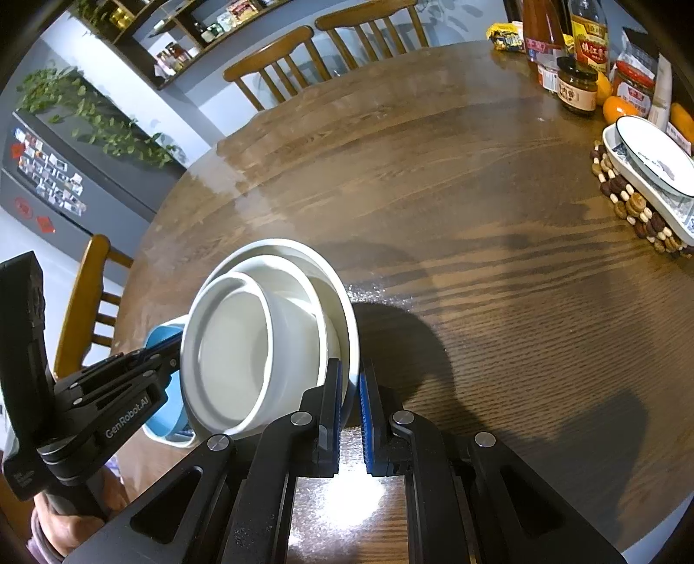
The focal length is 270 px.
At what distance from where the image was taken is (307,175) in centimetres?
31.2

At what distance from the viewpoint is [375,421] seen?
7.8 centimetres

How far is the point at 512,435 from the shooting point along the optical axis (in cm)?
12.7

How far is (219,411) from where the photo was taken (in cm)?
13.7

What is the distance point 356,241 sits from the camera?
0.236 meters

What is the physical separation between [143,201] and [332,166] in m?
1.249

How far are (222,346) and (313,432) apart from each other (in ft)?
0.354

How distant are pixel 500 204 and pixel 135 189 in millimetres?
1458

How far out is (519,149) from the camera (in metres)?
0.200

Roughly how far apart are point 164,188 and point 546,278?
159.0 centimetres

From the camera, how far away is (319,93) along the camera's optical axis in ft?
1.425

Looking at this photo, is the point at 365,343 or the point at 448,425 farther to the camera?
the point at 365,343

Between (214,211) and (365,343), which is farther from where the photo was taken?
(214,211)

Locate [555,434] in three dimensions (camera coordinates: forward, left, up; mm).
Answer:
(113, -135, -88)

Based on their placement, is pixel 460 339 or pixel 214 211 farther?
pixel 214 211

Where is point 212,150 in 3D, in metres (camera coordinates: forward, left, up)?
(0.562, 0.346, 0.383)

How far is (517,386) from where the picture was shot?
0.455ft
